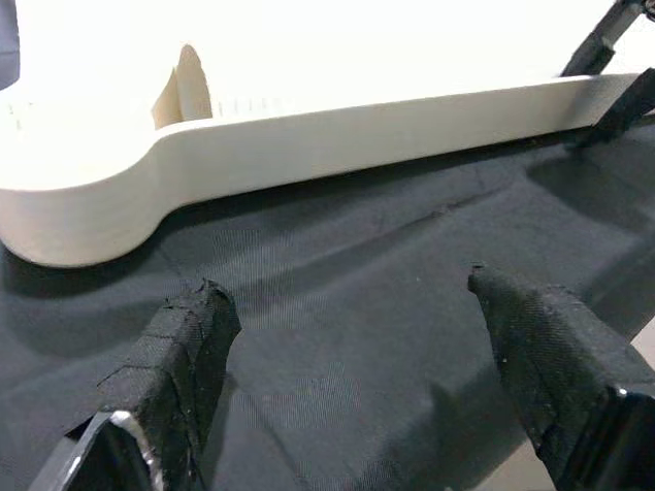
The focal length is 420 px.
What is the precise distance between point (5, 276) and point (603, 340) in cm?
18.5

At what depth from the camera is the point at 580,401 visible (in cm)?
6.5

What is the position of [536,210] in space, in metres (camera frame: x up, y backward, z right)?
(0.020, -0.239, 0.122)

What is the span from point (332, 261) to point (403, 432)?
0.08 meters

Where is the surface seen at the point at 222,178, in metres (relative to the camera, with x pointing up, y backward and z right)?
(0.028, -0.178, -0.045)

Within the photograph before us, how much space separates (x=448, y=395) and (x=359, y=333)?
0.04 m

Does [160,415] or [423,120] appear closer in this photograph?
[160,415]

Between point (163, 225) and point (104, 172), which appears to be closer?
point (104, 172)

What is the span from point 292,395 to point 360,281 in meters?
0.06

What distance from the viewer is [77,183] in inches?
5.05

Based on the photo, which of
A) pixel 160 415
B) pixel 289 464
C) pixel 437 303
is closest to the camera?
pixel 160 415

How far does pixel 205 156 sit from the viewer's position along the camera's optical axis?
0.16 meters

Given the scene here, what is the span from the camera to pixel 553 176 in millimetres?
268

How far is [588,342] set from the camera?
0.07 m

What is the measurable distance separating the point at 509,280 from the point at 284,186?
0.458 feet

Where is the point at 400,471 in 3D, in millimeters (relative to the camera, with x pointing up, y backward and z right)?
(-72, -130, 23)

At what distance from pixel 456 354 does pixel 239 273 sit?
0.09m

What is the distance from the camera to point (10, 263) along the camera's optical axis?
0.16 metres

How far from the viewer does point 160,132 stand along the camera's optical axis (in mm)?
147

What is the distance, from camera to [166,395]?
68 millimetres

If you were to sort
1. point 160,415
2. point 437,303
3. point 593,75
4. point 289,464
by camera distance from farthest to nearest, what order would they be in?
point 593,75 → point 437,303 → point 289,464 → point 160,415

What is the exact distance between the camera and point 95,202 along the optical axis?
136mm

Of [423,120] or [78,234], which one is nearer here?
[78,234]
